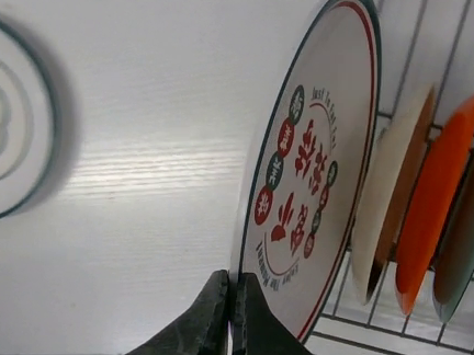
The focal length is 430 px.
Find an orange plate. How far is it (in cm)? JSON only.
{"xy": [443, 167], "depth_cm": 22.5}
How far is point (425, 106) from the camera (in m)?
0.25
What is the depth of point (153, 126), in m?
0.37
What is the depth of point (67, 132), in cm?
37.5
